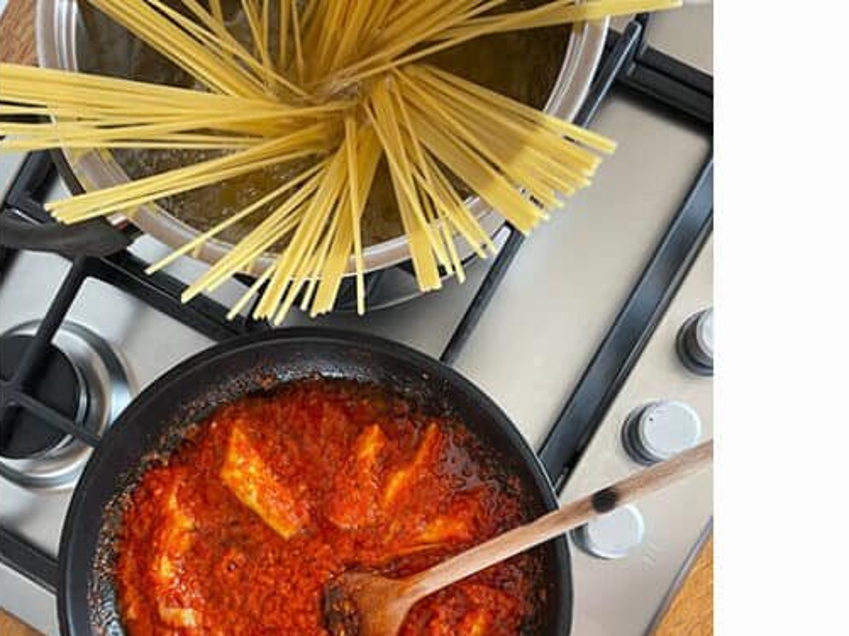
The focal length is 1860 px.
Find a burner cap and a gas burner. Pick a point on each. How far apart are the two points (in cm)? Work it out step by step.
Burner cap: at (43, 389), depth ≈ 106.4 cm
Gas burner: at (65, 392), depth ≈ 106.4 cm
Gap across the image ≈ 1.3 cm
Depth gap = 106.4 - 106.4 = 0.0 cm
Straight-line distance = sqrt(gap across the image^2 + depth gap^2) = sqrt(1.3^2 + 0.0^2) = 1.3 cm
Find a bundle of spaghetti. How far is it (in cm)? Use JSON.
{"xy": [136, 112], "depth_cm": 89.3}
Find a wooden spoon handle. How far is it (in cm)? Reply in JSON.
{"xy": [560, 521], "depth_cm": 91.1}
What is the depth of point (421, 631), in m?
1.012
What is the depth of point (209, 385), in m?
1.016
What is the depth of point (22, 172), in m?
1.077
